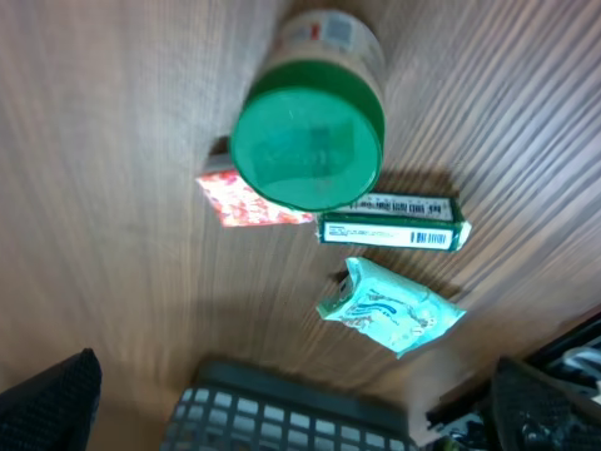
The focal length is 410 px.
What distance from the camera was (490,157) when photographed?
26.0 cm

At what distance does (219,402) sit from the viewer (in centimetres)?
51.9

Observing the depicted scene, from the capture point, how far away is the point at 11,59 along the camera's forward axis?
263 millimetres

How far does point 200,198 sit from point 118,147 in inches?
2.86

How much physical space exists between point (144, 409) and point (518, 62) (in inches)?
33.59

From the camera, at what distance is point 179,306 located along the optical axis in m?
0.468

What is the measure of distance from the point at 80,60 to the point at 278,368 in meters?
0.433

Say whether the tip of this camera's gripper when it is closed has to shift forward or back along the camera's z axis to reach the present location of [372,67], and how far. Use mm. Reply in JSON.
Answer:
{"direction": "forward", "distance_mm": 95}

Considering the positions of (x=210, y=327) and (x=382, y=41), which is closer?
(x=382, y=41)

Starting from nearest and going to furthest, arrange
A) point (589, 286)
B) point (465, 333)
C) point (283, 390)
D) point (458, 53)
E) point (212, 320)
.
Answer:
1. point (458, 53)
2. point (589, 286)
3. point (465, 333)
4. point (212, 320)
5. point (283, 390)

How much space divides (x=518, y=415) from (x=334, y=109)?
0.119 meters

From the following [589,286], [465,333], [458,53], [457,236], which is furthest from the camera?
[465,333]

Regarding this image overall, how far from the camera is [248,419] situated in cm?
51.8

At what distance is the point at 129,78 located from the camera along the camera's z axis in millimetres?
260

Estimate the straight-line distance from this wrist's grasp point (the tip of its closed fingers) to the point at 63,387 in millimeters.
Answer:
48

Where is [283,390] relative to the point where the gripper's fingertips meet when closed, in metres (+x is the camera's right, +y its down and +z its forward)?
(-0.022, 0.193, 0.465)

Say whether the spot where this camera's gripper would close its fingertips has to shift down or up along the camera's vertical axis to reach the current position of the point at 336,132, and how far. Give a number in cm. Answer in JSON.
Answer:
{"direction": "up", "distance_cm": 7.3}

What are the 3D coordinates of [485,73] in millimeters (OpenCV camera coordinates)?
(101, -83, 222)

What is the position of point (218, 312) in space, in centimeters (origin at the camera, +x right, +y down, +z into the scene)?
(-9.3, 9.9, 46.3)

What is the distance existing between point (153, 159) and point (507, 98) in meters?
0.244

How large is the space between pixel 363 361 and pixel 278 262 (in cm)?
19.9

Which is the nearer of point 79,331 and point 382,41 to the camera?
point 382,41

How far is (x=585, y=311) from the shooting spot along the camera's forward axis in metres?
0.356

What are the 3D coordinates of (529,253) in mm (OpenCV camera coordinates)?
(178, 22, 316)

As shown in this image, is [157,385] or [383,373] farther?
[157,385]

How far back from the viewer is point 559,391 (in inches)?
2.89

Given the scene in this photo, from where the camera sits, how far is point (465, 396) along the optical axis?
0.512 metres
